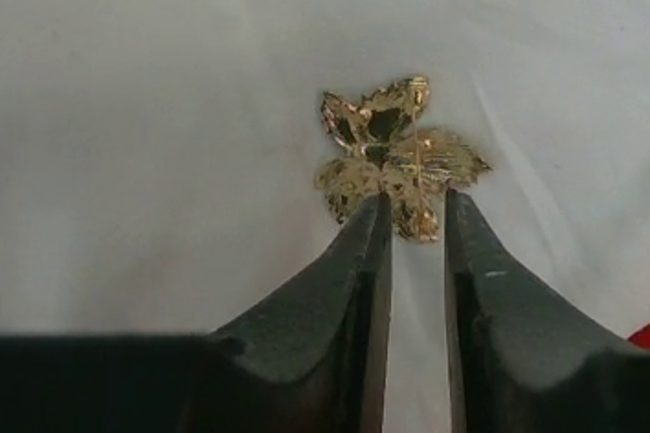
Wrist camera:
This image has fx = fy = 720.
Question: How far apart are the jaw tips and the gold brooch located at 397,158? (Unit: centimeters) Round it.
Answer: 3 cm

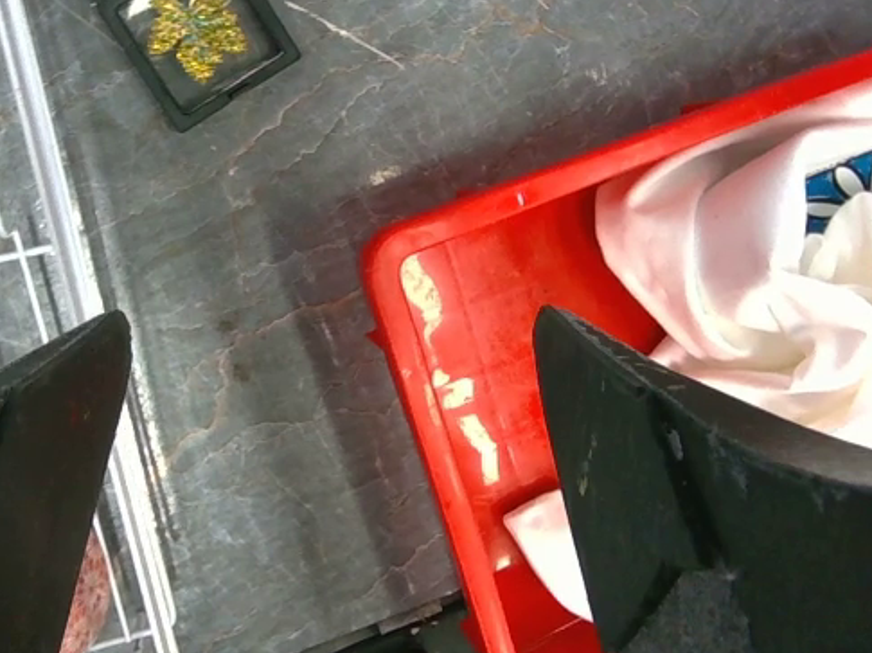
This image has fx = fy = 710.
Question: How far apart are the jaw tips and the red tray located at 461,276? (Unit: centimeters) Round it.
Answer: 23 cm

